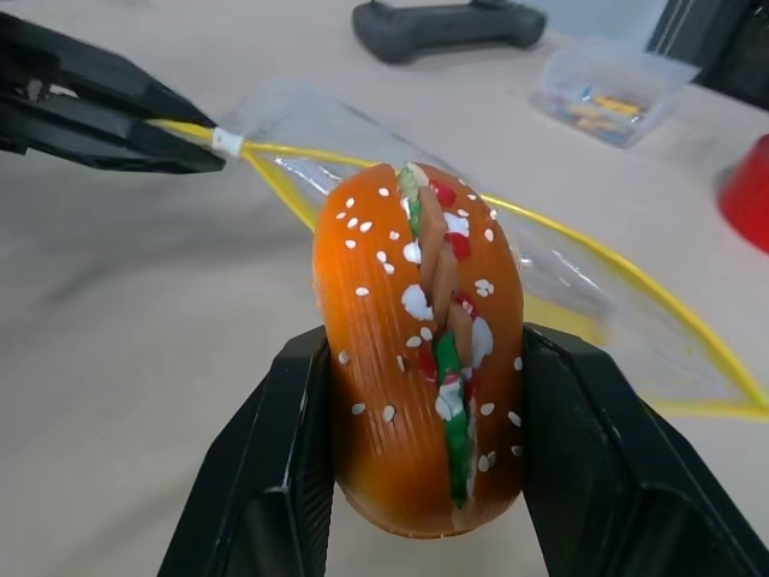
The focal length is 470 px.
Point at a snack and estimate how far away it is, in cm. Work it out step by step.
Position in the image: (415, 273)
Edge pixels: (404, 168), (446, 535)
Apparent span = sqrt((446 - 404)^2 + (535 - 168)^2) = 369 px
Real span: about 6.3 cm
Depth = focal length * real span / apparent span = 470 * 6.3 / 369 = 8.0 cm
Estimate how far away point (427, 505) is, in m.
0.069
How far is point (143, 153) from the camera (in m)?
0.154
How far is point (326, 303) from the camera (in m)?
0.080
